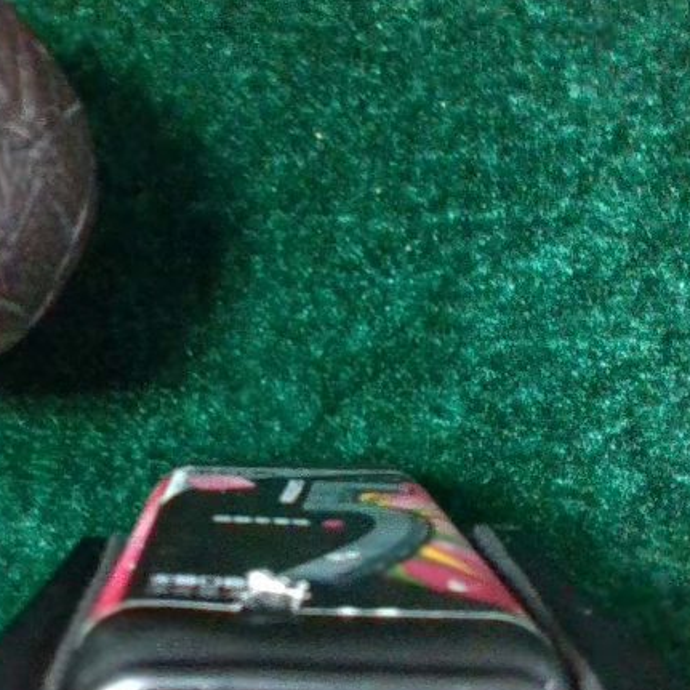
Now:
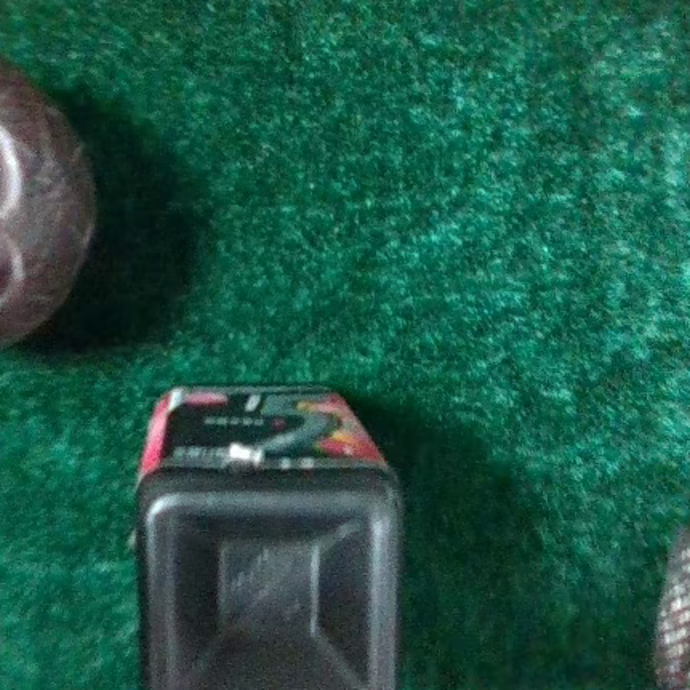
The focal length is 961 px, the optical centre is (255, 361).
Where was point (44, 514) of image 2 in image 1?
[1, 614]
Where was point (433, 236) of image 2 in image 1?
[534, 261]
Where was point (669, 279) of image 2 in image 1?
out of view
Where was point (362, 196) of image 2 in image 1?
[444, 205]
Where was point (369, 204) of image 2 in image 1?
[452, 216]
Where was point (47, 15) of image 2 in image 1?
out of view
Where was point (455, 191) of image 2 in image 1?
[565, 203]
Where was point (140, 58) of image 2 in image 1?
[165, 18]
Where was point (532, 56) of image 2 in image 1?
[667, 37]
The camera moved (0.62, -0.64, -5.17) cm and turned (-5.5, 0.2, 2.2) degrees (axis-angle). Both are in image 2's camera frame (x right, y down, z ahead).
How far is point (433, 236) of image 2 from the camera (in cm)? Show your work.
Match in image 1: (534, 261)
Lens distortion: small
Without the rotation = (534, 261) rotated by (5.5, -0.2, -2.2) degrees = (529, 156)
Disparity in x = 529 - 433 = 96 px
Pixels from centre = 529 - 255 = 274 px
Depth = (focal length * move right - pixels from centre * move ahead) / disparity = (961 * 0.62 - 274 * (-5.17)) / 96 = (595.82 - (-1416.58)) / 96 = 2012.4 / 96 = 21.0 cm
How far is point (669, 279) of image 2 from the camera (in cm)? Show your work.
Match in image 1: out of view, so can't triangulate
Estimated depth ~ 21.4 cm
